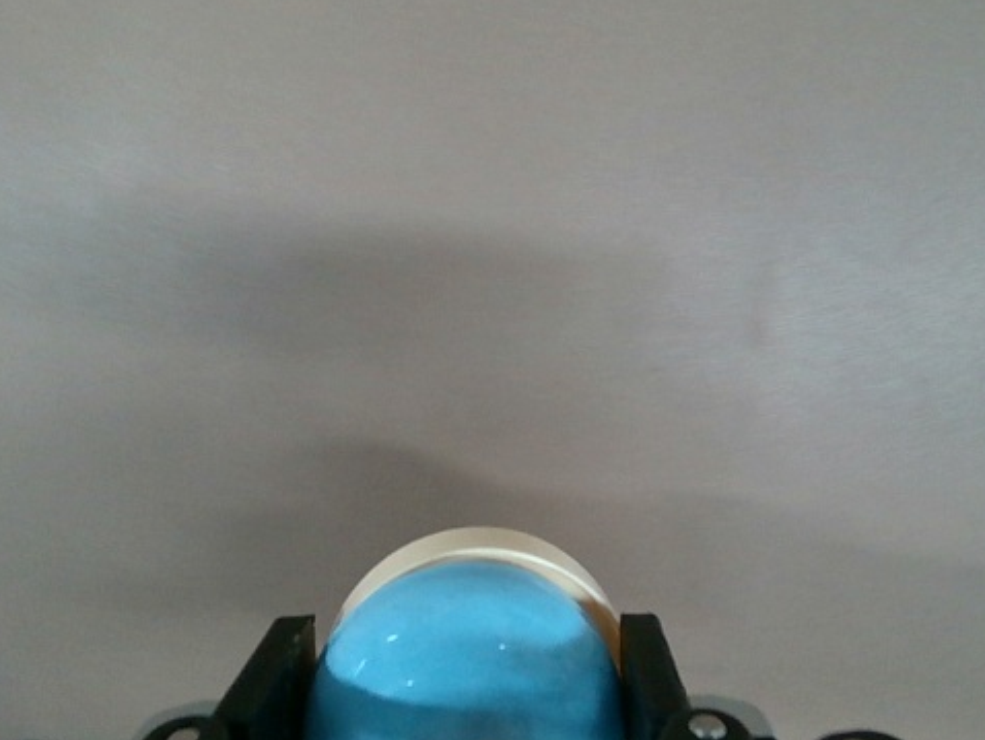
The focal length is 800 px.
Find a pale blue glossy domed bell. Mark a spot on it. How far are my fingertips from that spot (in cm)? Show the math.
Where the fingertips would meet: pixel (465, 648), depth ≈ 16.4 cm
Pale blue glossy domed bell: pixel (464, 710), depth ≈ 12.3 cm
Forward = object depth - fingertip depth = 12.3 - 16.4 = -4.1 cm
Right of the fingertips ≈ 0.3 cm
Down from the fingertips ≈ -0.5 cm
Total distance = √(forward² + right² + down²) = √((-4.1)² + 0.3² + (-0.5)²) = 4.1 cm
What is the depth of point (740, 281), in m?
0.23
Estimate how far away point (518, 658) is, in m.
0.13
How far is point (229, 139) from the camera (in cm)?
24.1
